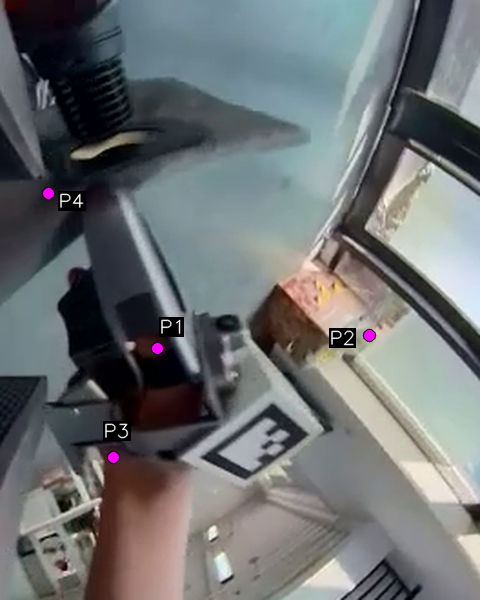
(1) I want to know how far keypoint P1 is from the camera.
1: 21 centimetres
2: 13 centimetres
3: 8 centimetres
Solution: 2
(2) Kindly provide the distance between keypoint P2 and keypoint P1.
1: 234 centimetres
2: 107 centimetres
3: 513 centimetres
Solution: 1
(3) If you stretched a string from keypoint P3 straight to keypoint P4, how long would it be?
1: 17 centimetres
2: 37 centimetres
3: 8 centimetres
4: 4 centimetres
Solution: 1
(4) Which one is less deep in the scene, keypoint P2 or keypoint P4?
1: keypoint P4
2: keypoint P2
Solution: 1
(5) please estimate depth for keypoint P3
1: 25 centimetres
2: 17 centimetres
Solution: 2
